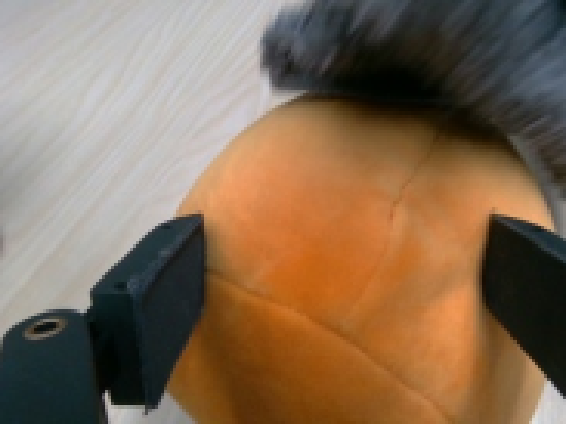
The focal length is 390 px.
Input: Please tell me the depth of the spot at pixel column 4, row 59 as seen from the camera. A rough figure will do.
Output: 35 cm.
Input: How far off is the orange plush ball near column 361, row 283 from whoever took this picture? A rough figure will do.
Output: 8 cm.
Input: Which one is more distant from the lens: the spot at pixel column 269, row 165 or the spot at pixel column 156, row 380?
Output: The spot at pixel column 269, row 165.
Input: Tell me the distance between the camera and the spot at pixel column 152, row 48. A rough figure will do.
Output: 34 cm.
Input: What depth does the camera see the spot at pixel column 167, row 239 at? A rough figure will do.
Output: 8 cm.
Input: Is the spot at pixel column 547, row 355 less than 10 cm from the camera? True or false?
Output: True.
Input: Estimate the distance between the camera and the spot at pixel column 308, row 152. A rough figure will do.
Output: 9 cm.
